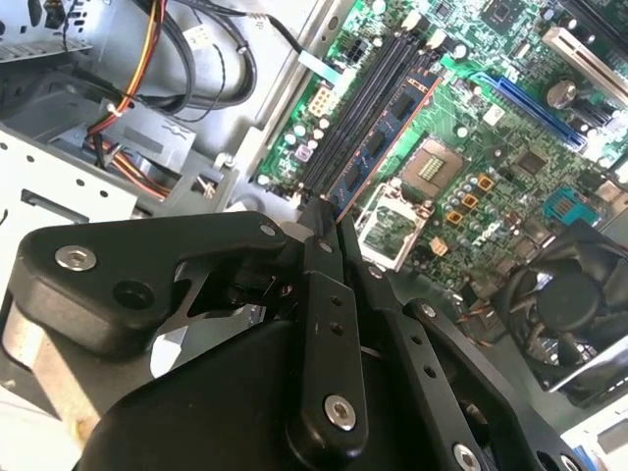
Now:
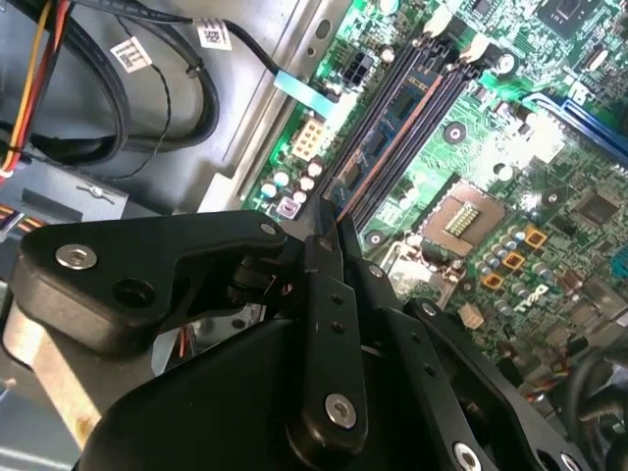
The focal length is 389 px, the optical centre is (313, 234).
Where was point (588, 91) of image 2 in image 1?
[519, 73]
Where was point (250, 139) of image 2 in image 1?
[278, 101]
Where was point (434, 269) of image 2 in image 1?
[410, 205]
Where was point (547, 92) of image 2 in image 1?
[489, 72]
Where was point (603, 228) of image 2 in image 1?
[536, 177]
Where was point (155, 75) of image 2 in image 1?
[215, 51]
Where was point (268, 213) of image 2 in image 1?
[288, 158]
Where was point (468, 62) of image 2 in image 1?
[432, 48]
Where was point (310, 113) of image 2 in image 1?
[322, 82]
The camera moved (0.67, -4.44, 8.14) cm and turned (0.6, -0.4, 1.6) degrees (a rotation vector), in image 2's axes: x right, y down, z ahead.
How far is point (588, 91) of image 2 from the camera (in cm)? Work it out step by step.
In image 1: (519, 73)
Lens distortion: small
With the camera's turn undone = (519, 73) rotated by (-0.6, 0.4, -1.6) degrees = (517, 71)
Shift in x = 517 − 588 = -71 px
Pixels from centre = 517 − 313 = 204 px
Depth = (focal length × move right − pixels from centre × move ahead) ÷ shift = (389 × 0.67 − 204 × 8.14) ÷ (-71) = (260.63 − 1660.56) ÷ (-71) = -1399.93 ÷ (-71) = 19.7 cm
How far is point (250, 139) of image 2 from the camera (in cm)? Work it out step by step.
In image 1: (278, 101)
Lens distortion: small
With the camera's turn undone = (278, 101) rotated by (-0.6, 0.4, -1.6) degrees = (277, 107)
Shift in y = 107 − 139 = -32 px
Pixels from centre = 107 − 234 = -127 px
Depth = (focal length × move down − pixels from centre × move ahead) ÷ shift = (389 × (-4.44) − (-127) × 8.14) ÷ (-32) = (-1727.16 − (-1033.78)) ÷ (-32) = -693.38 ÷ (-32) = 21.7 cm
